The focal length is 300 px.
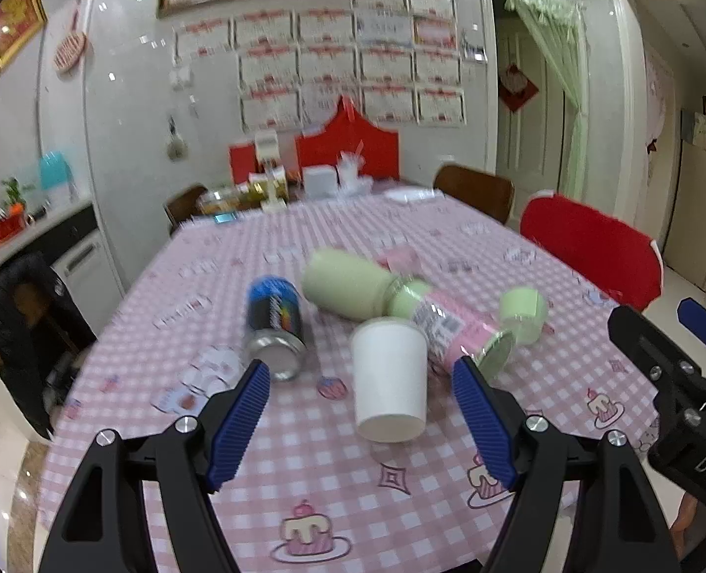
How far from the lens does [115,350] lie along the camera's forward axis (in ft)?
1.077

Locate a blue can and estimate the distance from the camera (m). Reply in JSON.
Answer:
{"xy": [276, 324], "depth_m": 0.277}

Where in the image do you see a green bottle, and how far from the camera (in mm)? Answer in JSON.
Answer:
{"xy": [352, 284], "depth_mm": 347}

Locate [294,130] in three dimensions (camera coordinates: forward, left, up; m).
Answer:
(1.214, 0.264, 0.692)

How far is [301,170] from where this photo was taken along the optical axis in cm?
117.5

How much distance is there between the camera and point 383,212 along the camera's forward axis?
2.560 ft

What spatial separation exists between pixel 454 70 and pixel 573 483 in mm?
1664

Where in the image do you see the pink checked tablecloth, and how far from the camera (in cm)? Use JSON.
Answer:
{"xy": [308, 457], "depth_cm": 22.0}

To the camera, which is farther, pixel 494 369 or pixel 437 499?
pixel 494 369

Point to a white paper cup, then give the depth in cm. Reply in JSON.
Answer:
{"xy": [389, 378], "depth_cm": 22.4}

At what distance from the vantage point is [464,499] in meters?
0.175

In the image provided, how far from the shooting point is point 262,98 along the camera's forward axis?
1107 millimetres

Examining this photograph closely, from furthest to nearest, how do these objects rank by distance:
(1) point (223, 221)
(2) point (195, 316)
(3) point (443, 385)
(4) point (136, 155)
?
(4) point (136, 155) > (1) point (223, 221) > (2) point (195, 316) > (3) point (443, 385)

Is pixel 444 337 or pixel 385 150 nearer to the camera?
pixel 444 337

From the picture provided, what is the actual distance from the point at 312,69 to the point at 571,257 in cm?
124.2

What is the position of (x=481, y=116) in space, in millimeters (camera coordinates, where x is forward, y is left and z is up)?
(1343, -683, 915)

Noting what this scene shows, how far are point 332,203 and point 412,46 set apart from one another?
3.263 feet

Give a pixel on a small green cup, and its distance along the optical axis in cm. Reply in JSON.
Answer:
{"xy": [525, 314], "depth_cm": 28.8}

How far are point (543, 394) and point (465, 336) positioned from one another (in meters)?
0.116

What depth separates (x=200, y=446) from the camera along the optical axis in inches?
2.80

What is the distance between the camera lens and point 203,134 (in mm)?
1115

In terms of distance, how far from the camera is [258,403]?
10.6cm
